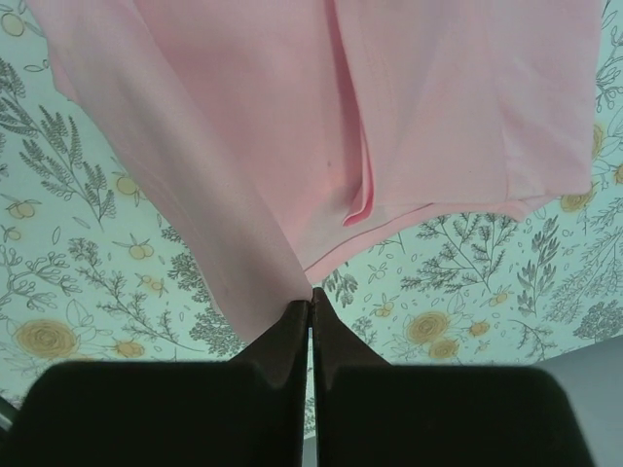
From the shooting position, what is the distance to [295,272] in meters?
0.14

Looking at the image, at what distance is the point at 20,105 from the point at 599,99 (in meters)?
0.34

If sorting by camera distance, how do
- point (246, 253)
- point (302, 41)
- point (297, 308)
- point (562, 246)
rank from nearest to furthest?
1. point (297, 308)
2. point (246, 253)
3. point (302, 41)
4. point (562, 246)

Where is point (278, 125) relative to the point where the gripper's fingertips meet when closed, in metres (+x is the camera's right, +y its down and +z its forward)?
(-0.018, -0.085, 0.073)

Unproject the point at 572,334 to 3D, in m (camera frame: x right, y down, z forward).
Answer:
(0.269, 0.099, 0.390)

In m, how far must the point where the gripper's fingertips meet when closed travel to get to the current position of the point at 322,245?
0.13

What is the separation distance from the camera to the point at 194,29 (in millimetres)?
188

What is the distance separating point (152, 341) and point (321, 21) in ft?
0.83

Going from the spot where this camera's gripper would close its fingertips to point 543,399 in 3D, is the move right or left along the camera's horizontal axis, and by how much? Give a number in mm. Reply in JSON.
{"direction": "right", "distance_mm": 20}

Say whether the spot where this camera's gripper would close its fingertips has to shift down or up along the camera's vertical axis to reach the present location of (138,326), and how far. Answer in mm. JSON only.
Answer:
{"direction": "down", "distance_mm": 47}

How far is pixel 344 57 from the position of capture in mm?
208

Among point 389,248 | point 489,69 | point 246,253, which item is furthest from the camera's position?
point 389,248

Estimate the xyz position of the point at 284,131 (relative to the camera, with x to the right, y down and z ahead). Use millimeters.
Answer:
(-16, -62, 225)

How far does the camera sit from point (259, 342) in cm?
8.4

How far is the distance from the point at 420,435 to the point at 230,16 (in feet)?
0.68

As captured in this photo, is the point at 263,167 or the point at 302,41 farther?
the point at 263,167

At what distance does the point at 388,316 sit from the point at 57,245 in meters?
0.25

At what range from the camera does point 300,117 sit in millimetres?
222

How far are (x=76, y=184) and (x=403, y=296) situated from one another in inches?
9.69

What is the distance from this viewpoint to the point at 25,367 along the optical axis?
0.29 meters

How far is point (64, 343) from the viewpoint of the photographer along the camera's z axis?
0.921ft

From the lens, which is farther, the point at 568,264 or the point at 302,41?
the point at 568,264

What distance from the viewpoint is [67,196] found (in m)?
0.22

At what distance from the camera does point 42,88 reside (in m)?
0.19

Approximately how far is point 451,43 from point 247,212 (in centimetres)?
16.2

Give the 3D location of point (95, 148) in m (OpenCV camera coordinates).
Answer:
(-0.120, -0.050, 0.211)

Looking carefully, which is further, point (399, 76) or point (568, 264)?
point (568, 264)
